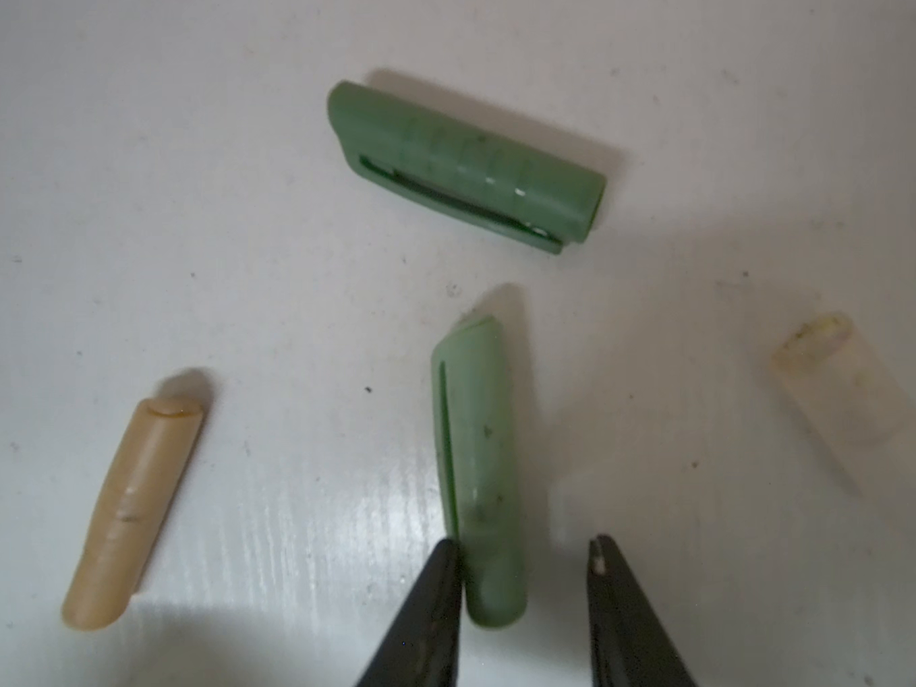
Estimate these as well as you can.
how do i move the hand so it points straight at the pale green cap at (480, 416), left/right and up/down
0.007 meters left / 0.027 meters up
Along the approach axis only, how far from the fingertips to the pale green cap at (480, 416)?
0.011 meters
